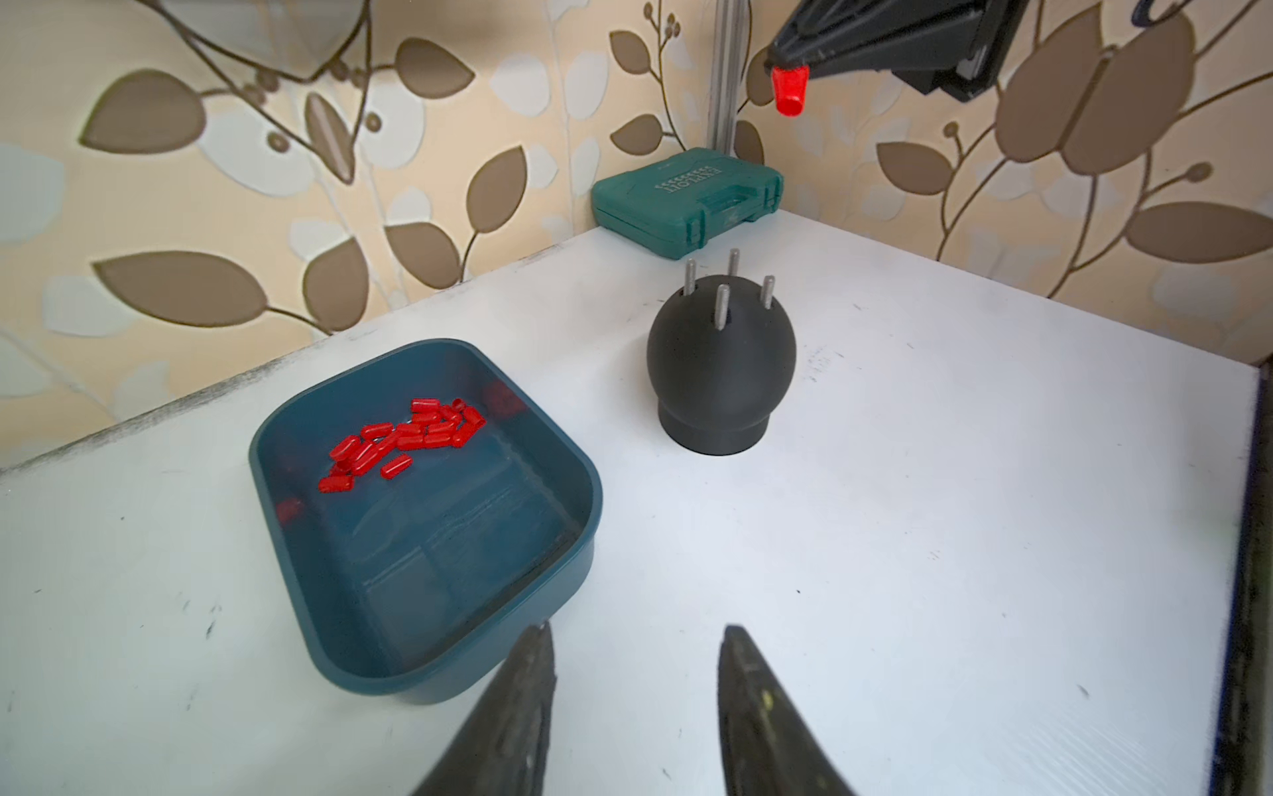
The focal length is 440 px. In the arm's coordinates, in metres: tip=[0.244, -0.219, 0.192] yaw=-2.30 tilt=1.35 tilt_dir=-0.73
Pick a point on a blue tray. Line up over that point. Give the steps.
Blue tray: at (444, 556)
Where the gripper would land: below the image
Gap right in the image ≈ -0.136 m
Gap up in the image ≈ 0.130 m
Image right, in the arm's axes = (cos(yaw), sin(yaw)) = (cos(-2.30), sin(-2.30)) = (-0.666, -0.746)
Image up, in the arm's axes = (-sin(yaw), cos(yaw)) = (0.746, -0.666)
Move = gap right * image right + gap up * image up = -0.136 * (-0.666, -0.746) + 0.130 * (0.746, -0.666) = (0.188, 0.015) m
New position = tip + move = (0.244, -0.219) + (0.188, 0.015) = (0.432, -0.204) m
Length of the move = sqrt(0.188^2 + 0.015^2) = 0.189 m
Lined up already (within 0.02 m)? 0.189 >= 0.02, so no
